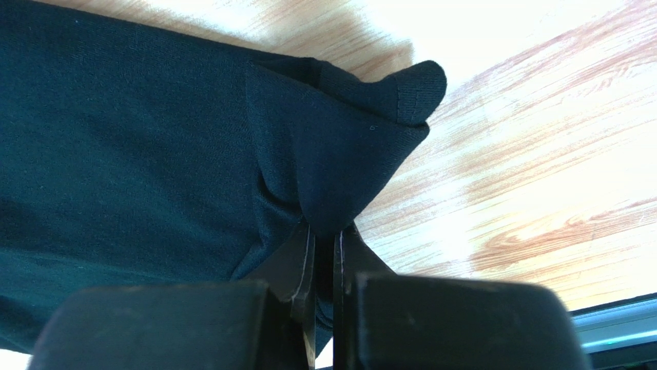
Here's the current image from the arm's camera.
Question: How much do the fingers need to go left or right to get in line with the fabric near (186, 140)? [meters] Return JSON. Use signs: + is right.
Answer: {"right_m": -0.058}

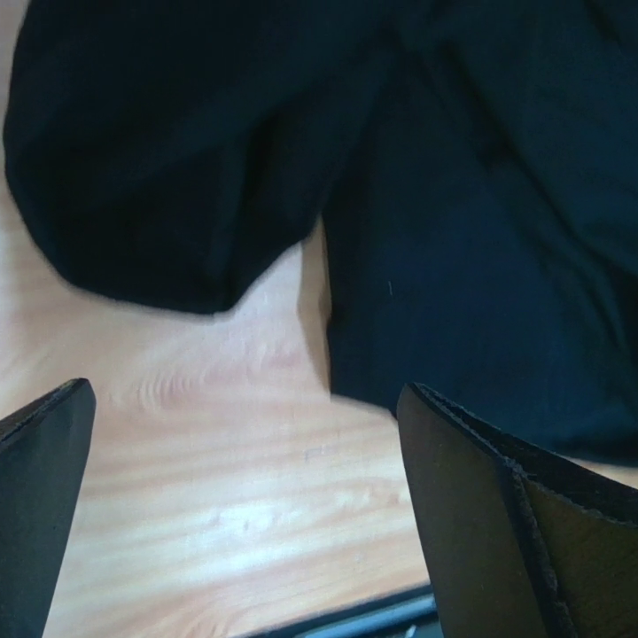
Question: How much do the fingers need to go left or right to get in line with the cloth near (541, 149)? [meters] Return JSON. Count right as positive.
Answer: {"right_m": 0.129}

